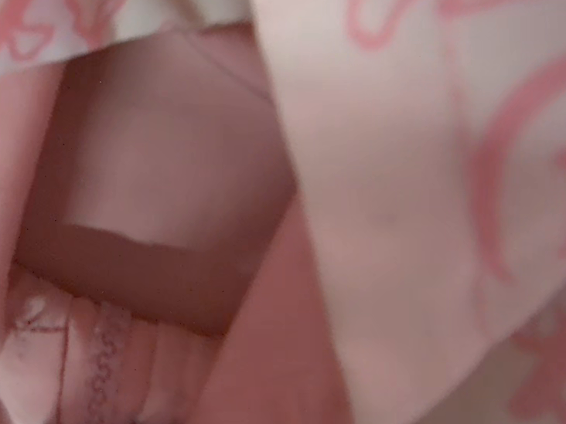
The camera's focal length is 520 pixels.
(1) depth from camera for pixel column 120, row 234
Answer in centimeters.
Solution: ~9.6 cm.
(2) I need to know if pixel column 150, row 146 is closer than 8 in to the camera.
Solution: Yep.
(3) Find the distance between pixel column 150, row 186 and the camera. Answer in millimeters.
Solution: ~94 mm.
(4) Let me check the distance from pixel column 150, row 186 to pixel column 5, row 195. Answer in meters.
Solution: ~0.029 m.
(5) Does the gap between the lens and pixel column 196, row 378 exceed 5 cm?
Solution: Yep.
